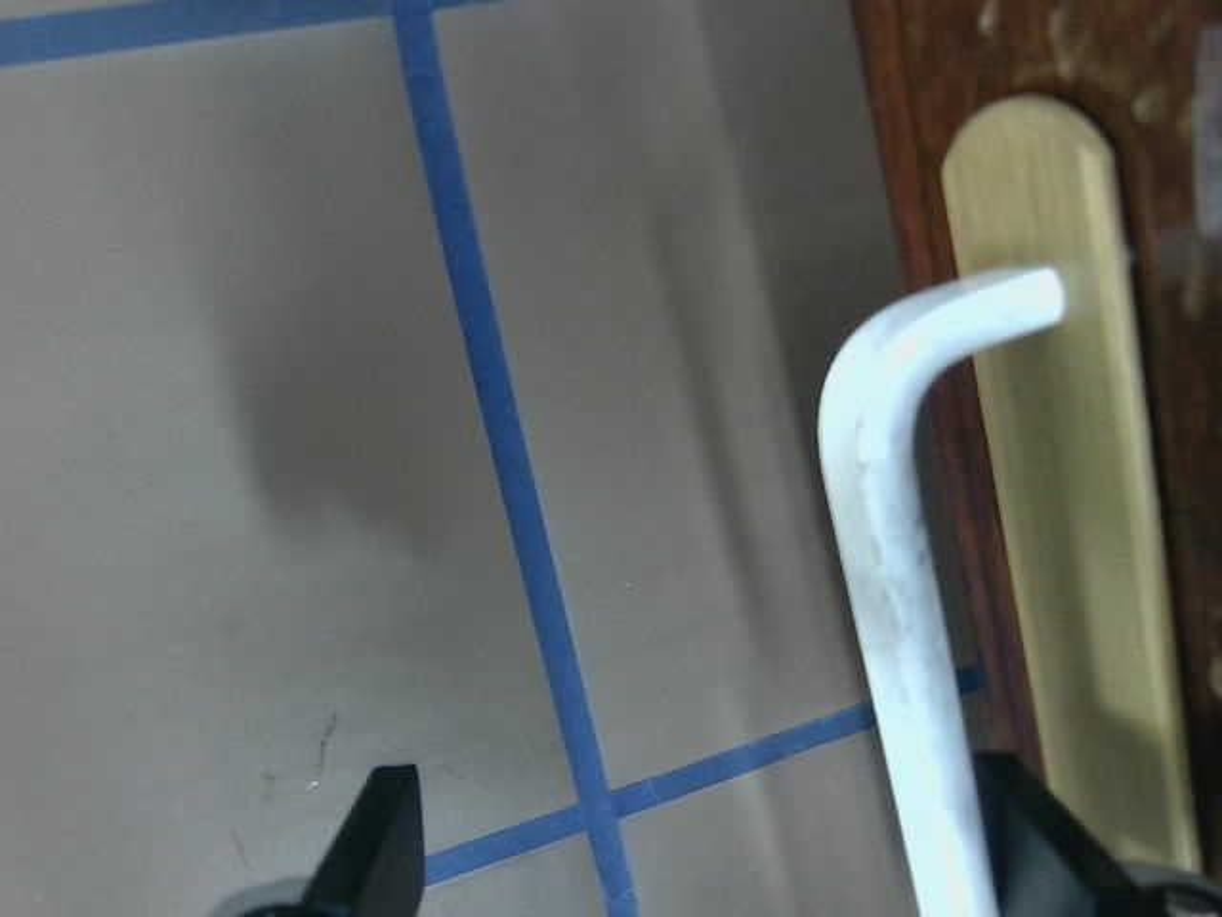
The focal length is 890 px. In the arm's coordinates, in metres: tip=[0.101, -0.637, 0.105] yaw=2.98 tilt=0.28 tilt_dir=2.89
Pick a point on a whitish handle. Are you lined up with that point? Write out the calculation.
Whitish handle: at (900, 572)
Spot straight below the gripper: (557, 606)
Error right in the picture ~ 0.025 m
Error up in the picture ~ 0.044 m
Picture right, in the arm's axes = (cos(yaw), sin(yaw)) = (cos(2.98), sin(2.98)) = (-0.987, 0.161)
Picture up, in the arm's axes = (-sin(yaw), cos(yaw)) = (-0.161, -0.987)
Move = error right * picture right + error up * picture up = 0.025 * (-0.987, 0.161) + 0.044 * (-0.161, -0.987) = (-0.032, -0.039) m
New position = tip + move = (0.101, -0.637) + (-0.032, -0.039) = (0.069, -0.676) m
Length of the move = sqrt((-0.032)**2 + (-0.039)**2) = 0.050 m
Lined up (within 0.02 m)? 0.050 >= 0.02, so no
